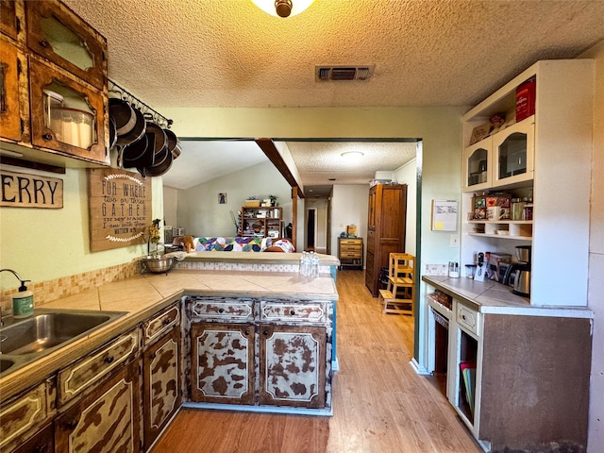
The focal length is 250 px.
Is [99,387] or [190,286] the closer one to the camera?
[99,387]

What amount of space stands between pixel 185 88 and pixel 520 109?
2.26 meters

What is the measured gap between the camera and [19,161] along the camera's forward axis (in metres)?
1.17

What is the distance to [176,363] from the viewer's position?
5.20 ft

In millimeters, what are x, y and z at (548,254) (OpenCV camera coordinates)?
(1418, 160, 1429)

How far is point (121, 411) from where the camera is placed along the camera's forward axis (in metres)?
1.15

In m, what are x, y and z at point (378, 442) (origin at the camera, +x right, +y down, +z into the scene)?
(0.46, 1.30, 1.50)

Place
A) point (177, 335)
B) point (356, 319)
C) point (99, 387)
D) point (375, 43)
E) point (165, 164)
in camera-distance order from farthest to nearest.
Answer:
1. point (356, 319)
2. point (165, 164)
3. point (177, 335)
4. point (375, 43)
5. point (99, 387)

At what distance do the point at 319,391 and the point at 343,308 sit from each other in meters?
2.13

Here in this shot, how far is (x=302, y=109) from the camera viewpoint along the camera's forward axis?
2.13 meters

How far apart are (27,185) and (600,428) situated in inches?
126

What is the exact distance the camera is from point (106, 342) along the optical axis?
3.47 feet

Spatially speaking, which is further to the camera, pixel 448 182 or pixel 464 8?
pixel 448 182

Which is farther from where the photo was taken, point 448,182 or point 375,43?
point 448,182

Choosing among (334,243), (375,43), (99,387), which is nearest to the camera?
(99,387)

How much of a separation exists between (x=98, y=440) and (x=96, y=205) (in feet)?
4.17

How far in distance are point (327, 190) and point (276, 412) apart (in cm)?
711

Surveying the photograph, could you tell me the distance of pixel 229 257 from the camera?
7.45ft

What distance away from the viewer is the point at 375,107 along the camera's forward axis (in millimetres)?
2111

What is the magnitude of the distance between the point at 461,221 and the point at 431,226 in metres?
0.24

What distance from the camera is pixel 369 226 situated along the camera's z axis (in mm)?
4723

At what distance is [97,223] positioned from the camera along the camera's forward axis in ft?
5.32

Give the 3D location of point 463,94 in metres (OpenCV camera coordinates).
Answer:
(1.24, -1.01, 1.90)
